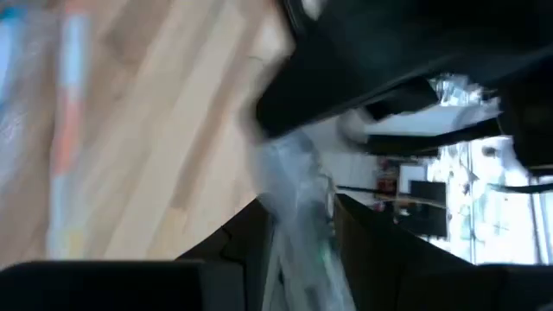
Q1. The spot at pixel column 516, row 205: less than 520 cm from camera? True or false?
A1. true

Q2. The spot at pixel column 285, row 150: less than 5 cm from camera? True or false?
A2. false

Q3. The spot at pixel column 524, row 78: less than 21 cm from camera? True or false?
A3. true

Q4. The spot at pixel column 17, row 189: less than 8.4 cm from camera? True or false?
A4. false

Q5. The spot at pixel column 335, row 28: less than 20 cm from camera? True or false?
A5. true

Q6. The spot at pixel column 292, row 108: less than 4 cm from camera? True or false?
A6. false

